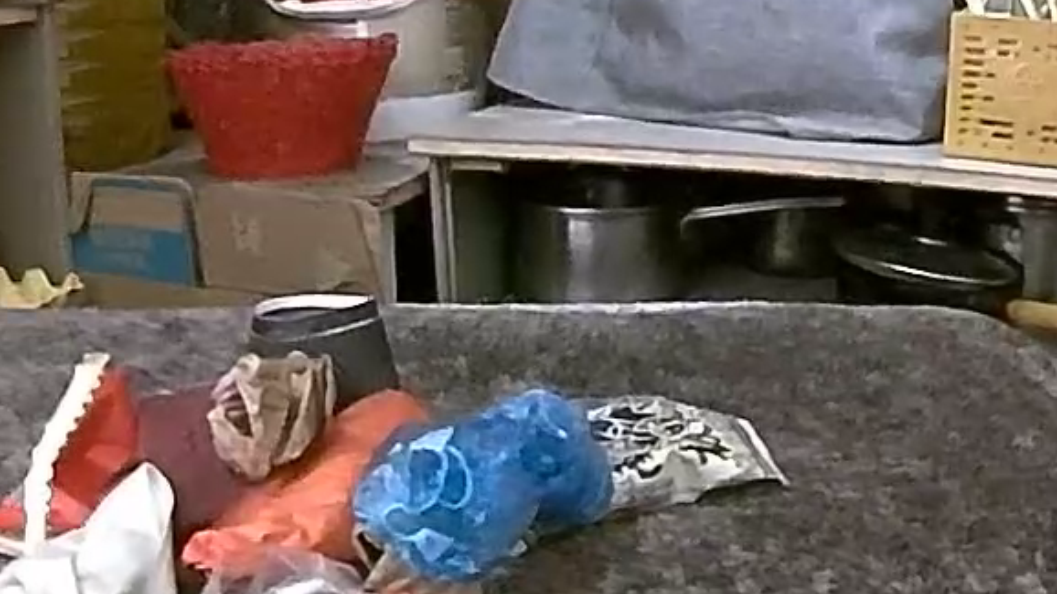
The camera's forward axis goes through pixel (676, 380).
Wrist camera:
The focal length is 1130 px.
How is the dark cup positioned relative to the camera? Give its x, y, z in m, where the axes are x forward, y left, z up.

[0.455, 0.144, 0.010]

